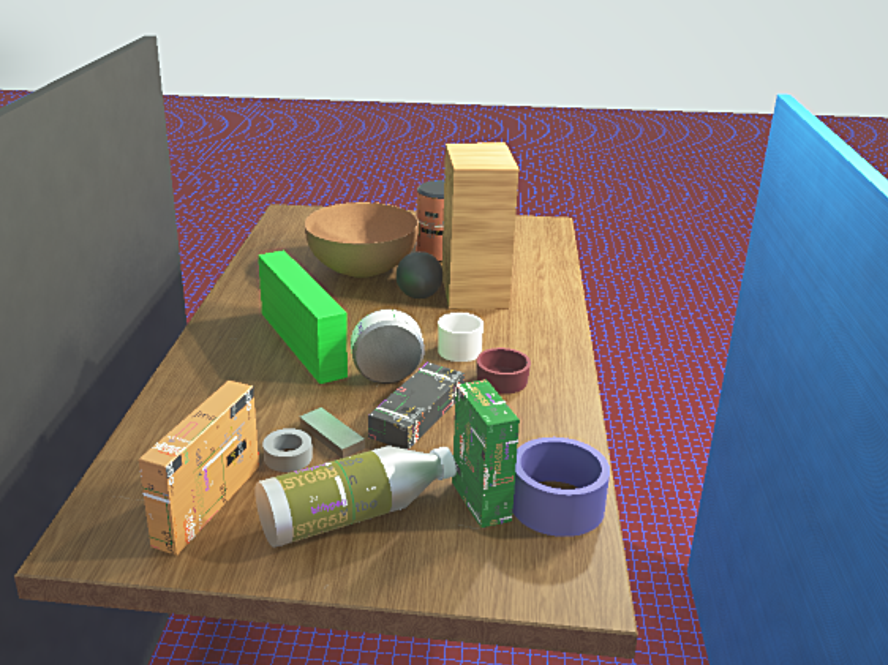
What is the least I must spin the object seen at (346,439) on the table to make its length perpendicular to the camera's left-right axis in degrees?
43

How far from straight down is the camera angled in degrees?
62

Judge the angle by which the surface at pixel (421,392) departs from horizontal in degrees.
0

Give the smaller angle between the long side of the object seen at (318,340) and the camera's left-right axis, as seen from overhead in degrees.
60

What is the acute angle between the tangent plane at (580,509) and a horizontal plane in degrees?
90

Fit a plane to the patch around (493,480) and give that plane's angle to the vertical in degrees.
0

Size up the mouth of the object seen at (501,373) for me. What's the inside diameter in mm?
56

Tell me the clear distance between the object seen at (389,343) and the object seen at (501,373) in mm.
63

